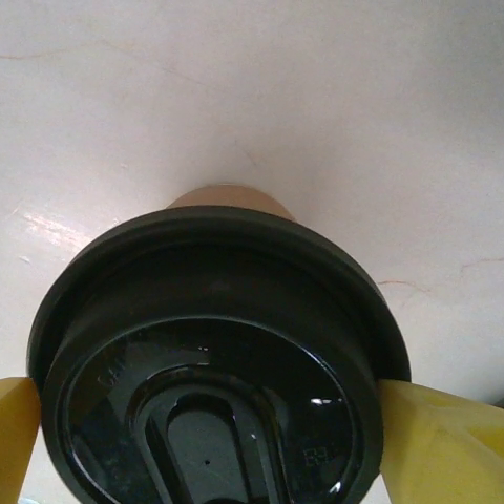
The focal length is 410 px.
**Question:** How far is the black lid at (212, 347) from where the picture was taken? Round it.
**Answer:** about 3 inches

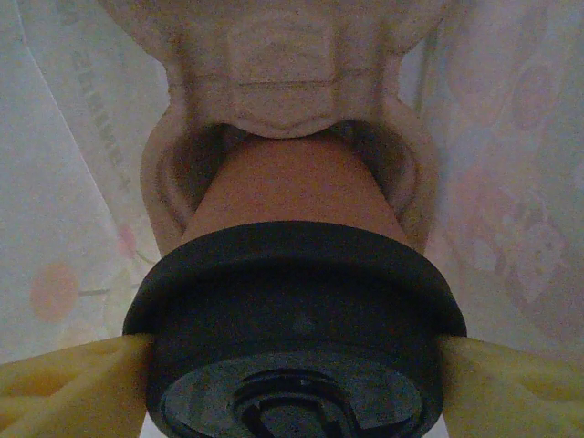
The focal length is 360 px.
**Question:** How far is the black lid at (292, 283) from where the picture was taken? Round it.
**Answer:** about 3 inches

